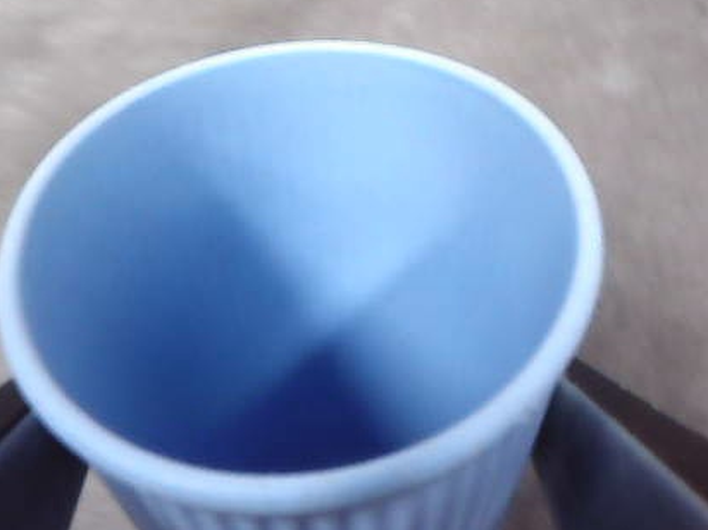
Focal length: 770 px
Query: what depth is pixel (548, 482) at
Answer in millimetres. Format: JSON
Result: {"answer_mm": 123}
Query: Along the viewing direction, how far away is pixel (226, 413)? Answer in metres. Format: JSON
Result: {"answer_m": 0.151}
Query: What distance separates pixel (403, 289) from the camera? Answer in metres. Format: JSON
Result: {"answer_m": 0.139}
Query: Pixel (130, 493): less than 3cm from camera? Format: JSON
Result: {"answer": false}
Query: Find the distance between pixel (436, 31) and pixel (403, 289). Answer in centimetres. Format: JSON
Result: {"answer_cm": 22.5}
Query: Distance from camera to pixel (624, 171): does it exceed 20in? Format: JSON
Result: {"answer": false}
